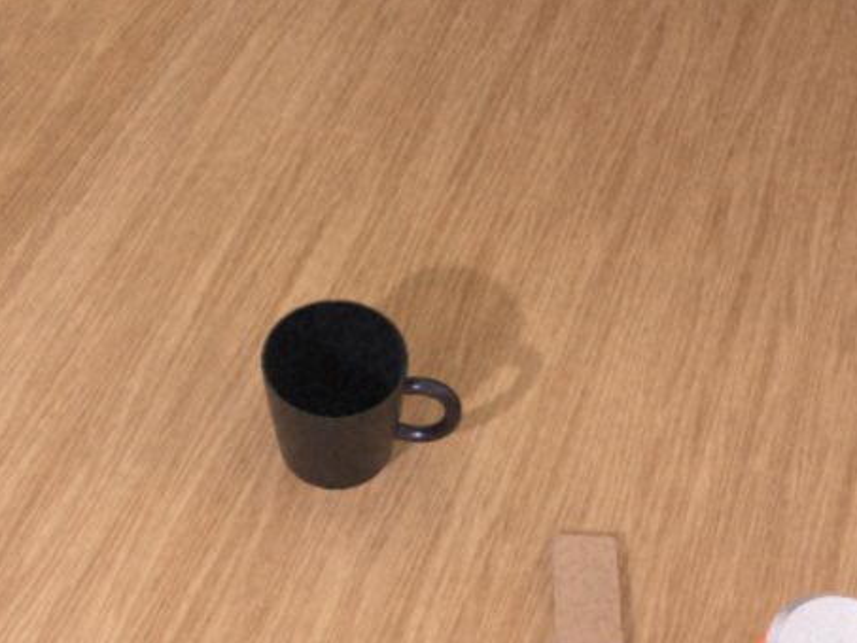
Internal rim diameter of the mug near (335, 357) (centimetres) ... 7.3 centimeters
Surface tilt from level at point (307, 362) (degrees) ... 86 degrees
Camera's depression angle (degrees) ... 53 degrees
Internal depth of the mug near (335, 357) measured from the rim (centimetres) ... 7.8 centimeters
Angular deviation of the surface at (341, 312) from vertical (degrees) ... 2 degrees
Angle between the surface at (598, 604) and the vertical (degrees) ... 90 degrees
